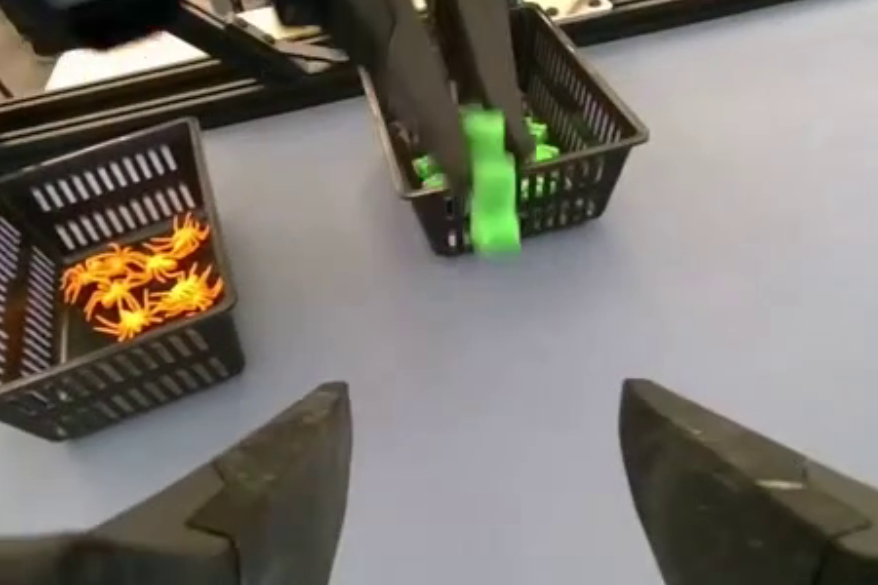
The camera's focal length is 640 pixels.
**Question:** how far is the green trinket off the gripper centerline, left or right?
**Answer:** 0.6 centimetres right

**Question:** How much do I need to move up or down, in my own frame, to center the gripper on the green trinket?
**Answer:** 2.7 centimetres up

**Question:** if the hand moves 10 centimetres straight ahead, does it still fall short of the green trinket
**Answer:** no

